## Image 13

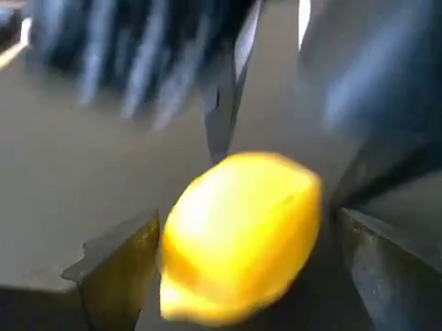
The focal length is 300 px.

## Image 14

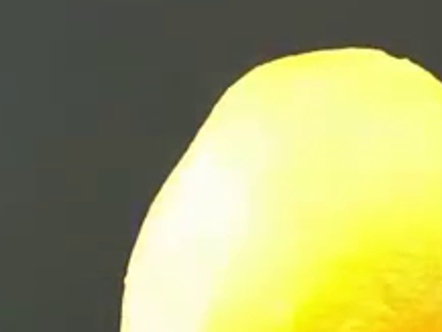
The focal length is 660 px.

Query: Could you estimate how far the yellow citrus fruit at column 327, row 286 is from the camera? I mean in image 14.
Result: 71 mm
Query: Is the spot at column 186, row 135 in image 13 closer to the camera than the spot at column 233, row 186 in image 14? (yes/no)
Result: No
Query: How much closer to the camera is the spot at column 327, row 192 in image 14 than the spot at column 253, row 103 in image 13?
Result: 115 mm
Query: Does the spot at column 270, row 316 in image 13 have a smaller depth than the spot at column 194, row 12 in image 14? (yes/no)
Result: Yes
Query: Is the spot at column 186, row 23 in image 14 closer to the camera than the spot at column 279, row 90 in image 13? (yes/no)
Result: No
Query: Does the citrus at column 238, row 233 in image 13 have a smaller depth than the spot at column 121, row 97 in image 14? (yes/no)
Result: Yes
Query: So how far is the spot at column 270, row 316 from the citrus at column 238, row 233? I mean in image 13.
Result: 45 mm
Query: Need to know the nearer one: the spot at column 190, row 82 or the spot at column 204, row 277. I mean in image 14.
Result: The spot at column 204, row 277
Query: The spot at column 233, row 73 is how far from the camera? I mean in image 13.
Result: 98 mm
